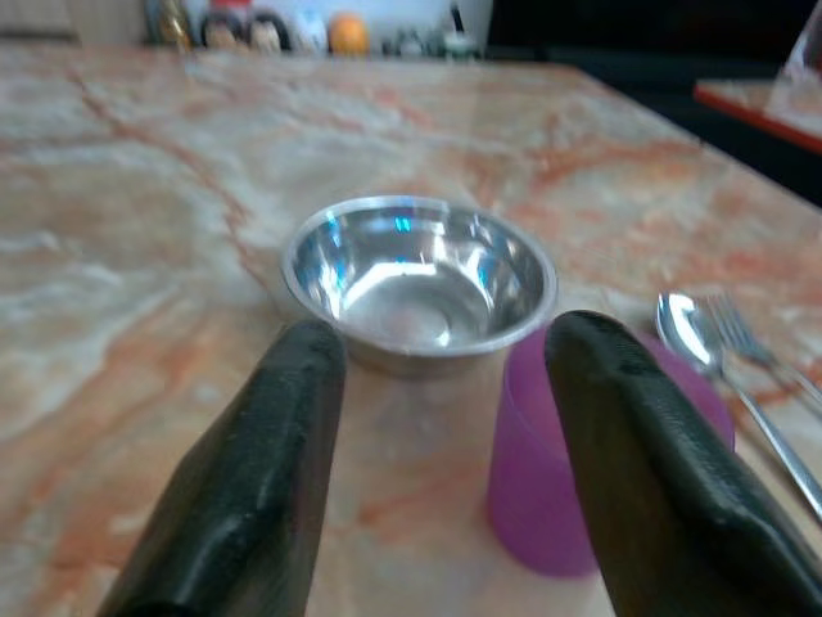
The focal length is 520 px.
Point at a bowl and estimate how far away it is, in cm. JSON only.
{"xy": [429, 283], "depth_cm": 32.1}
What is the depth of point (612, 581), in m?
0.075
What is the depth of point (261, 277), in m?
0.337
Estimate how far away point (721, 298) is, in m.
0.365
